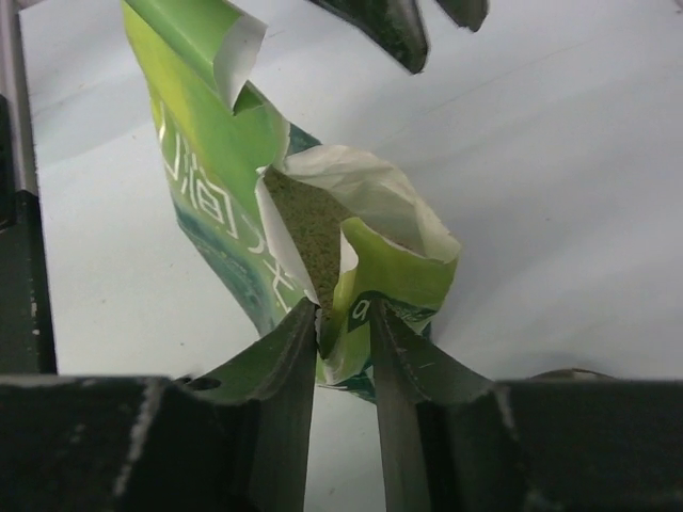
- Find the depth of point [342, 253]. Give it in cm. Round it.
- The depth is 13 centimetres.
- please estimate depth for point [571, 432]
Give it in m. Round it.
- Somewhere near 0.03 metres.
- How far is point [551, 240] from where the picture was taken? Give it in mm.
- Point [551, 240] sits about 357 millimetres away.
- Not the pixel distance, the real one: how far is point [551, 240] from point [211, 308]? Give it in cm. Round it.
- About 31 centimetres apart.
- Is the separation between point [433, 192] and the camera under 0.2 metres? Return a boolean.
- False
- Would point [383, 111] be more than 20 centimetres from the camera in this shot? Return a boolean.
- True
